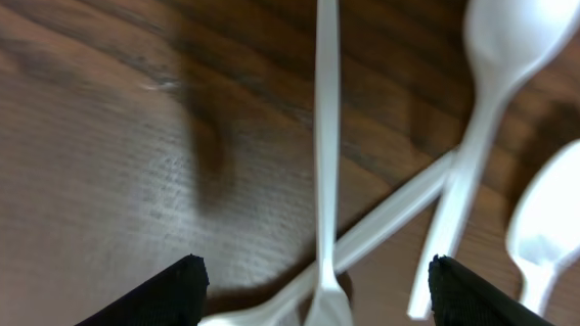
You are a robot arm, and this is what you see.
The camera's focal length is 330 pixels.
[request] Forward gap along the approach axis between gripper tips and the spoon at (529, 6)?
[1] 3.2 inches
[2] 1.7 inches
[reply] [2]
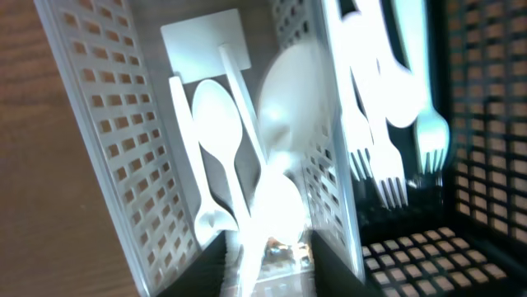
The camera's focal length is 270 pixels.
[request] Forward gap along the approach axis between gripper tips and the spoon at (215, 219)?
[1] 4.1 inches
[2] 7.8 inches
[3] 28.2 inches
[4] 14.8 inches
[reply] [1]
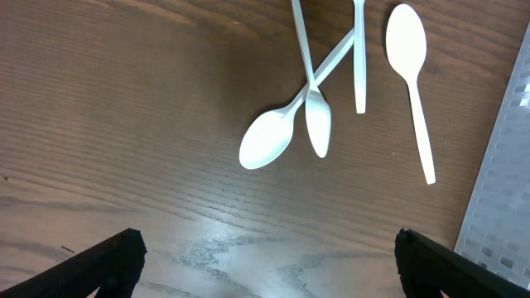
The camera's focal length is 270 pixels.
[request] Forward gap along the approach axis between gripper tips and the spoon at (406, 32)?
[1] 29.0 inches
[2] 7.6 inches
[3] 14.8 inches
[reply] [2]
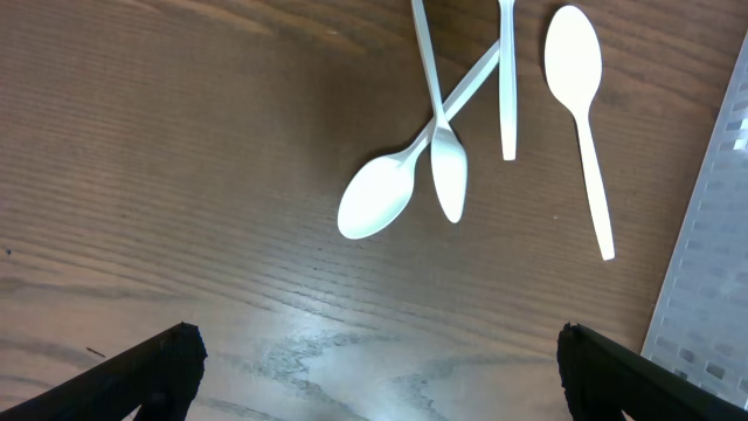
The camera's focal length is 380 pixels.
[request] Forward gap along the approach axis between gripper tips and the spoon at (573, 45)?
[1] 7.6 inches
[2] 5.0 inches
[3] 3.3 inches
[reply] [1]
